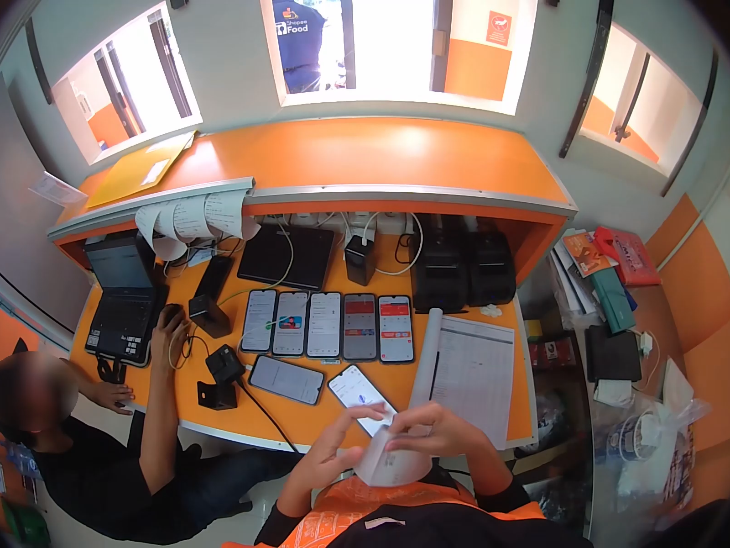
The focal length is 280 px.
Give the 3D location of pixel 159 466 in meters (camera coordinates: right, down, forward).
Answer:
(-0.456, 0.425, 0.387)

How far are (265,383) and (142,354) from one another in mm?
393

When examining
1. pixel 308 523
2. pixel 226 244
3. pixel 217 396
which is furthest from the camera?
pixel 226 244

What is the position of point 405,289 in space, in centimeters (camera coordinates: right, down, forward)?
(10.1, 3.9, 69.9)

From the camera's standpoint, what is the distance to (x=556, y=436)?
0.916 meters

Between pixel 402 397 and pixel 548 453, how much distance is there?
1002 millimetres

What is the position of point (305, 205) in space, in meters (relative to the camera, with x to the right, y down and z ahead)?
(-0.105, -0.123, 0.490)

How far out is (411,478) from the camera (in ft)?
0.987

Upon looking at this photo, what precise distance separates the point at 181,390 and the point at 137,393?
0.783m

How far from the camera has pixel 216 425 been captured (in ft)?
1.631

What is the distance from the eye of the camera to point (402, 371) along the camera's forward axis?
58.5 centimetres

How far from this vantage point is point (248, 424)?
0.508 metres

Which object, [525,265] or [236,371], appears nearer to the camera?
[236,371]

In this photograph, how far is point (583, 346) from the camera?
0.611 metres

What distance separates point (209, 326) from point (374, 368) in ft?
1.346

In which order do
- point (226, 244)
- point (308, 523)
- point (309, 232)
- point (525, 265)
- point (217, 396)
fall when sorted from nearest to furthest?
point (308, 523)
point (217, 396)
point (525, 265)
point (309, 232)
point (226, 244)

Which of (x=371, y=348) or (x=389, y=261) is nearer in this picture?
(x=371, y=348)

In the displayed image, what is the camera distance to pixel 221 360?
1.824 feet

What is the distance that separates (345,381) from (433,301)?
0.266 metres

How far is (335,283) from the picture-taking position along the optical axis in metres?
0.702

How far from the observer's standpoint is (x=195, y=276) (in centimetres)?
72.8

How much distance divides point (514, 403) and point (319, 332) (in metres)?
0.481

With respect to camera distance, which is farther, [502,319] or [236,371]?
[502,319]
